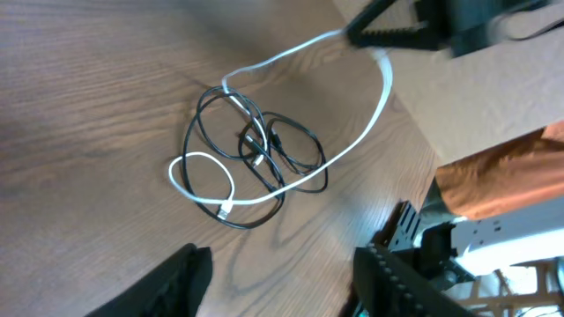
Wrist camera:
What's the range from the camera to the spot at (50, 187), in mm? About 293 millimeters
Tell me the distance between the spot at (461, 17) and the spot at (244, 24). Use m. About 0.492 meters
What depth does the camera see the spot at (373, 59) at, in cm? About 92.9 centimeters
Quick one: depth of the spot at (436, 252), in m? About 0.435 meters
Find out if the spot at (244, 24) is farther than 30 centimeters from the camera Yes
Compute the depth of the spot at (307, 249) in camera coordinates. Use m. About 0.465 meters
